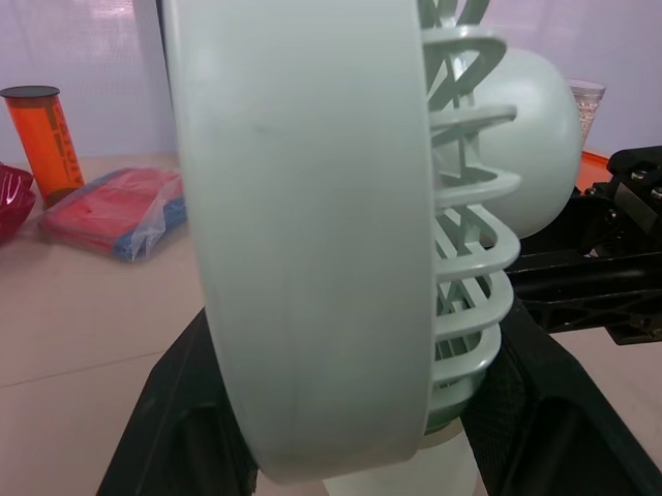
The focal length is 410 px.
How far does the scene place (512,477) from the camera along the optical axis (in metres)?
0.064

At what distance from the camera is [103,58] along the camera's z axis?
603 millimetres

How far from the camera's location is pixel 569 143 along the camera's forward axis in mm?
96

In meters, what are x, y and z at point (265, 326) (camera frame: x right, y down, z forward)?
(-0.010, 0.012, 0.059)

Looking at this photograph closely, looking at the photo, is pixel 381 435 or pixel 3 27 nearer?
pixel 381 435

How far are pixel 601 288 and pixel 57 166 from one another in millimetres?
471

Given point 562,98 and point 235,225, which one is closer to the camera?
point 235,225

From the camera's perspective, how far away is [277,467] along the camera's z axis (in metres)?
0.064

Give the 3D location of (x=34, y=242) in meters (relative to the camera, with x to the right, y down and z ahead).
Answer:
(-0.282, -0.003, 0.376)

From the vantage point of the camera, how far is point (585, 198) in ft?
0.450

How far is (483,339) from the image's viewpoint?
0.209ft

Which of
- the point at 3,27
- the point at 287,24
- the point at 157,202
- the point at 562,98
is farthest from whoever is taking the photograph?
the point at 3,27

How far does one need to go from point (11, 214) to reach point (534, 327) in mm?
432

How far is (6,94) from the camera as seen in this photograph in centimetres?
36.7

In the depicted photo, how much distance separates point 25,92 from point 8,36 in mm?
279

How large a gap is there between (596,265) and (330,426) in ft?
0.313

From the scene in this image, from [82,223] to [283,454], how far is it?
380 mm

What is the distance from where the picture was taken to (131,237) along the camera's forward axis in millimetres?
349

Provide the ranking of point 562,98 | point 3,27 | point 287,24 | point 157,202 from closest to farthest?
point 287,24 < point 562,98 < point 157,202 < point 3,27

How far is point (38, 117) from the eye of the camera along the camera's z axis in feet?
1.235

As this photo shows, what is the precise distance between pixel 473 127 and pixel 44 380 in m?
0.294

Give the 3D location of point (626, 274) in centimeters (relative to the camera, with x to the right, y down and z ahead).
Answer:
(8.4, 0.8, 11.5)

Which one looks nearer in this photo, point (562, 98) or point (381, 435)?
point (381, 435)
